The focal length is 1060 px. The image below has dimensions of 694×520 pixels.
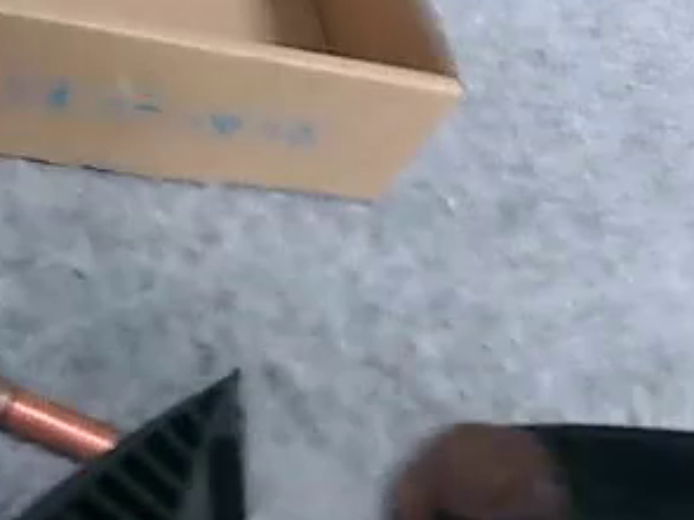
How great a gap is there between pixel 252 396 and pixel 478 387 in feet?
0.234

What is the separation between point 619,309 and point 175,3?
0.174m

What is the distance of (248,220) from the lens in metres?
0.294

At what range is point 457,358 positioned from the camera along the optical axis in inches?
11.88

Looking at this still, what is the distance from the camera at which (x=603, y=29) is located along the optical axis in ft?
1.492

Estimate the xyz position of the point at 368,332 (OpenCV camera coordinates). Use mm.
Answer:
(6, 20, 291)

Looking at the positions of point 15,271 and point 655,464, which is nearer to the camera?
point 655,464

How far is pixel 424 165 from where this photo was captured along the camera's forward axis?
1.133 ft

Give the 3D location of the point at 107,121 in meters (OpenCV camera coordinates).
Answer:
(-0.060, -0.035, 0.261)

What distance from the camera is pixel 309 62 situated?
0.263 m

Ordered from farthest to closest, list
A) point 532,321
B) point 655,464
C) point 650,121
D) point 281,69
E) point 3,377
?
point 650,121
point 532,321
point 281,69
point 3,377
point 655,464

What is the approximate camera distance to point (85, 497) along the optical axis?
0.102 meters

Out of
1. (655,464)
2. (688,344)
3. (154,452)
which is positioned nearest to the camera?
(154,452)

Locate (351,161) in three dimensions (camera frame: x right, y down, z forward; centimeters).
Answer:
(0.1, -2.8, 30.4)

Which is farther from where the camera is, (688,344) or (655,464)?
(688,344)

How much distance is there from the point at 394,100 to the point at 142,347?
9.4cm

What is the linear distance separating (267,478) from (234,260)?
6.3 cm

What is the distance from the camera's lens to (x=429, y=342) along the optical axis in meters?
0.300

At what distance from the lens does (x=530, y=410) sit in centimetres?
30.3

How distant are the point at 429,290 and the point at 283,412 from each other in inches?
2.78

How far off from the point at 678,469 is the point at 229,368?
0.478ft

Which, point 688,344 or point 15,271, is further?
point 688,344

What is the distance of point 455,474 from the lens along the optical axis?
11.2cm
